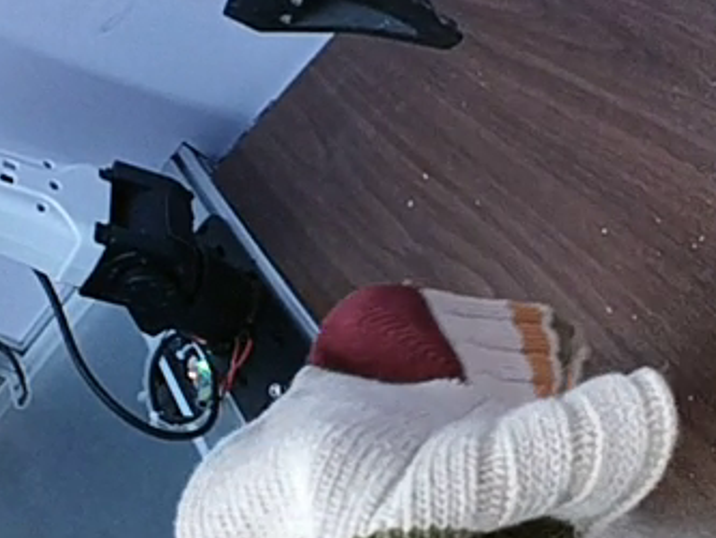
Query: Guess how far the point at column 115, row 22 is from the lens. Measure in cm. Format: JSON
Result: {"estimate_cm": 59.0}
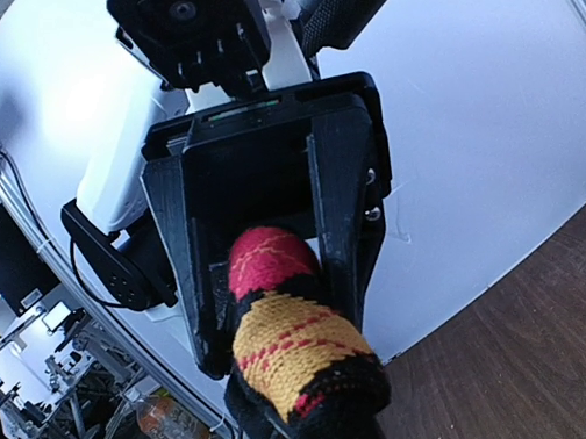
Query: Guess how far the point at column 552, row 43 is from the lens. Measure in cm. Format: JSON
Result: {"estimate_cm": 51.7}
